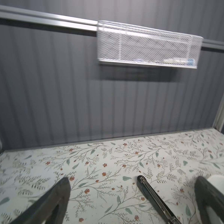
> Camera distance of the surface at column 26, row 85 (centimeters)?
The depth is 54.2 centimeters.
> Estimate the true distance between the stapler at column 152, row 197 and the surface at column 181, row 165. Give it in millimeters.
Around 211 millimeters.
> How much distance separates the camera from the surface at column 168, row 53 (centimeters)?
The camera is 43.5 centimeters from the surface at column 168, row 53.
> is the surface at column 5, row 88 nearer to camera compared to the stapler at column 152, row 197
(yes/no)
No
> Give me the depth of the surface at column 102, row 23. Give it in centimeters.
Maybe 38.7 centimeters.
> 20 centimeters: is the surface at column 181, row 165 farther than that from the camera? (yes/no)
Yes
